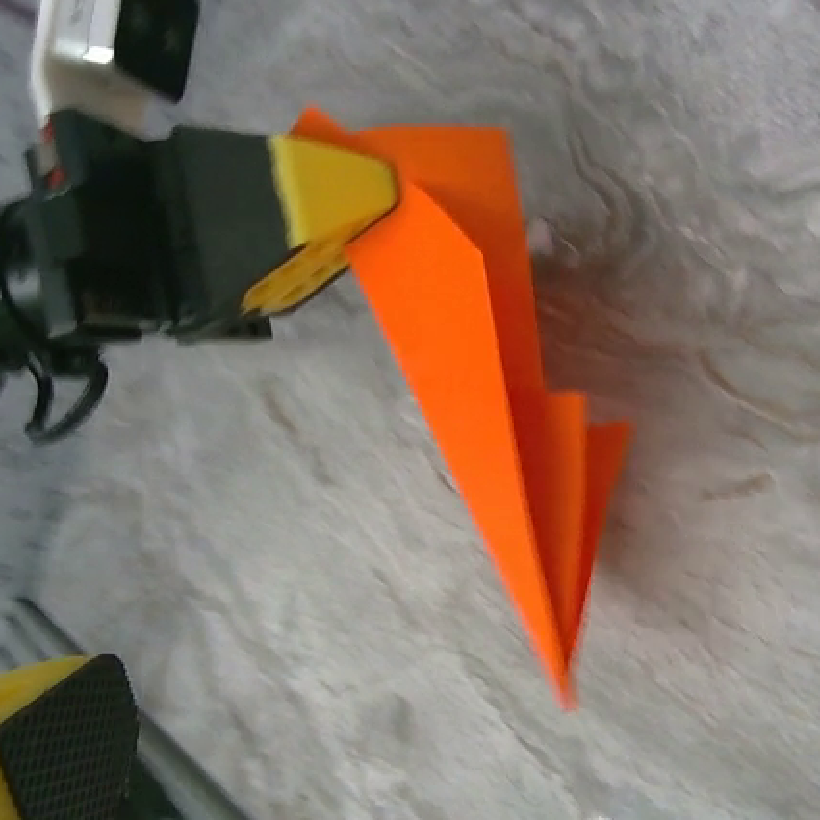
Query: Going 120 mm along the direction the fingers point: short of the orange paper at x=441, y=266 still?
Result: yep
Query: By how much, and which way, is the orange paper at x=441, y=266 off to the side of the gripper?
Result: left by 14 mm
